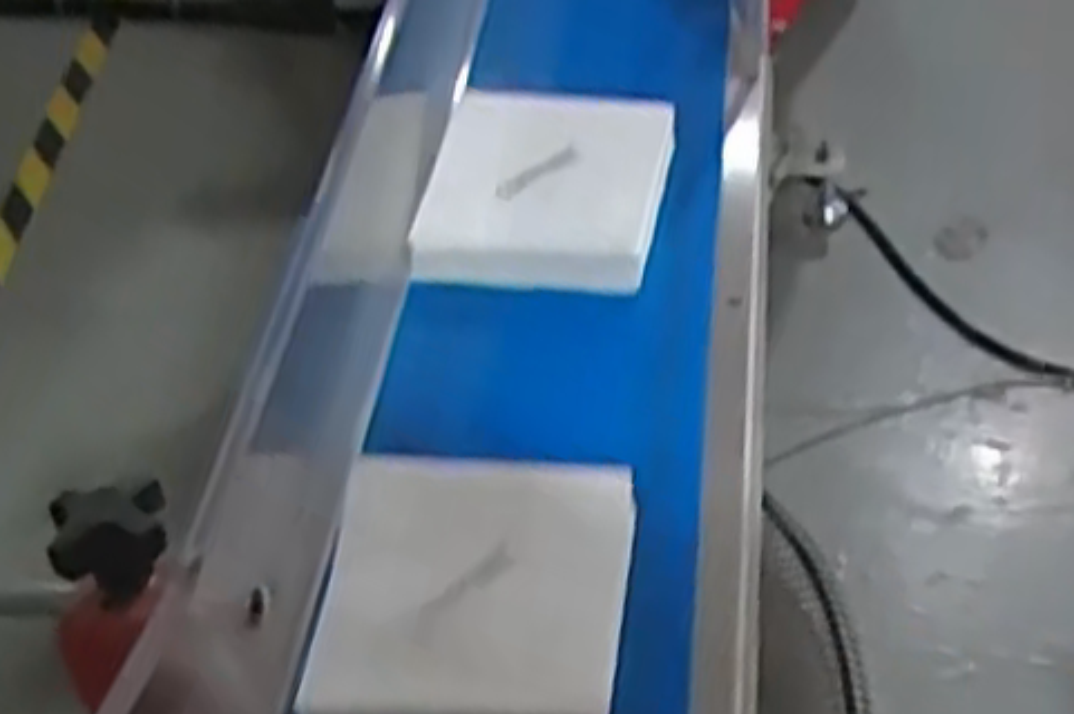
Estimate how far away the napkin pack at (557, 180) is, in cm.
74.1
